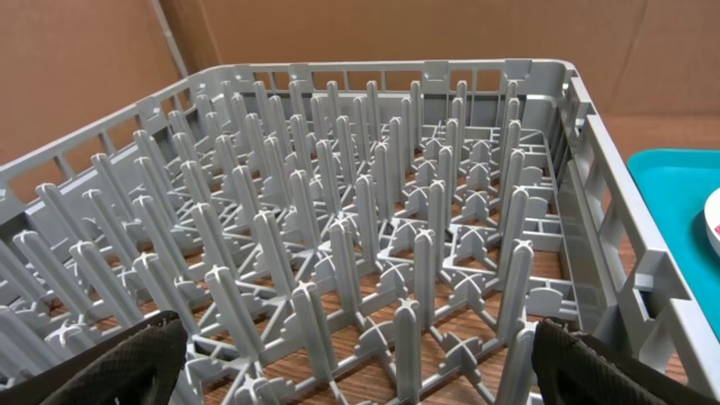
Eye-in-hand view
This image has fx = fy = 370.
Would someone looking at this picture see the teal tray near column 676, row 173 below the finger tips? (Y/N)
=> N
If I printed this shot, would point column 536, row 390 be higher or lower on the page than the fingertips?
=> lower
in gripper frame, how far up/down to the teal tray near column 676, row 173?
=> 6.7 cm down
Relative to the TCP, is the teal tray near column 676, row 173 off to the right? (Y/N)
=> Y
